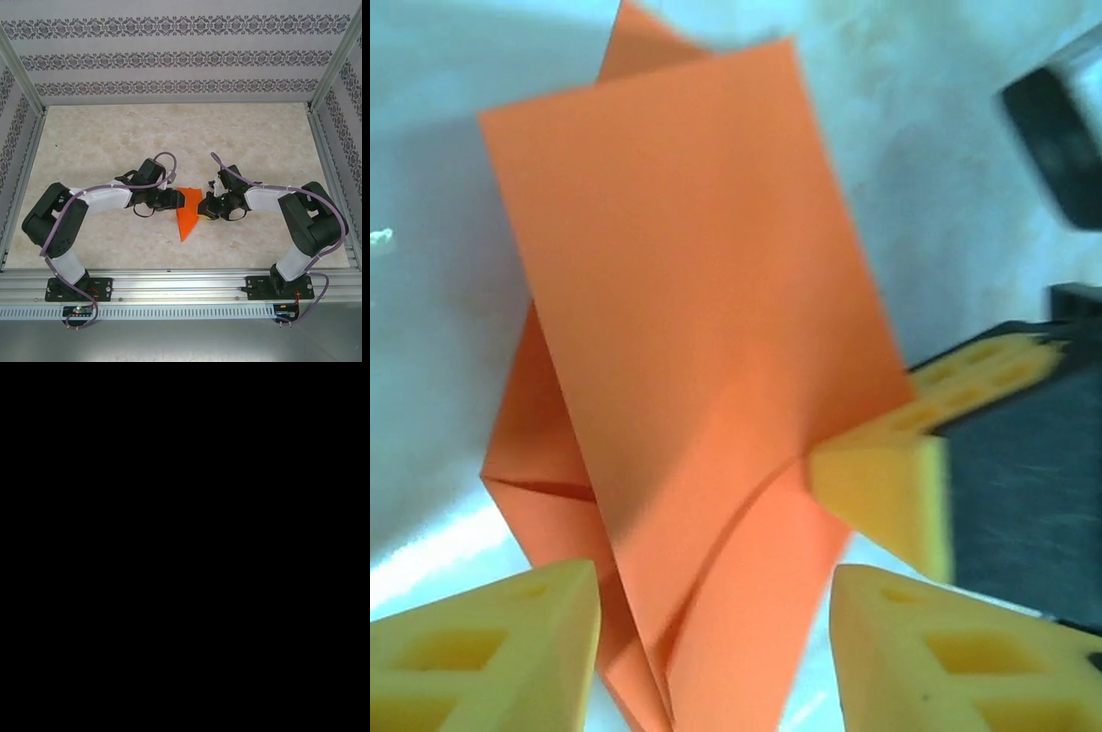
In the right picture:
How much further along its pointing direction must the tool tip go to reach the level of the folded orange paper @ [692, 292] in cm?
roughly 5.2 cm

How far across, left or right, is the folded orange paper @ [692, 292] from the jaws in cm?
0.5 cm left

